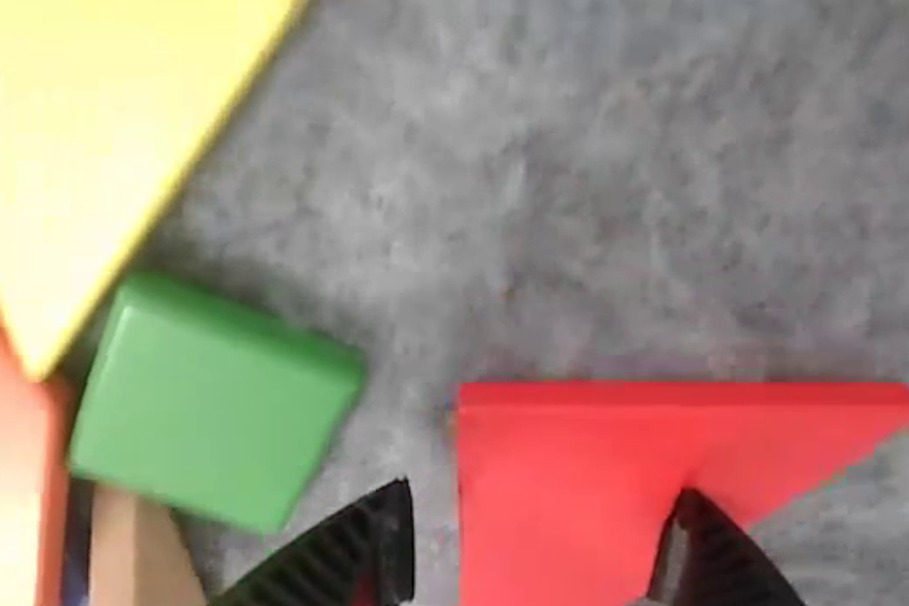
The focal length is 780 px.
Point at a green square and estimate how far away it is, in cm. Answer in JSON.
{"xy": [213, 404], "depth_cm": 11.4}
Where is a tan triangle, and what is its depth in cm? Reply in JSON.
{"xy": [144, 589], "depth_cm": 13.0}
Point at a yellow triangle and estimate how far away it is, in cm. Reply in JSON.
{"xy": [68, 92], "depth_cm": 9.2}
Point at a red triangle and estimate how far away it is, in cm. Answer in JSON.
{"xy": [572, 468], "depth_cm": 12.0}
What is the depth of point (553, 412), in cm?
11.5
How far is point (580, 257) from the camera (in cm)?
10.9
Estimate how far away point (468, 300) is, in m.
0.114
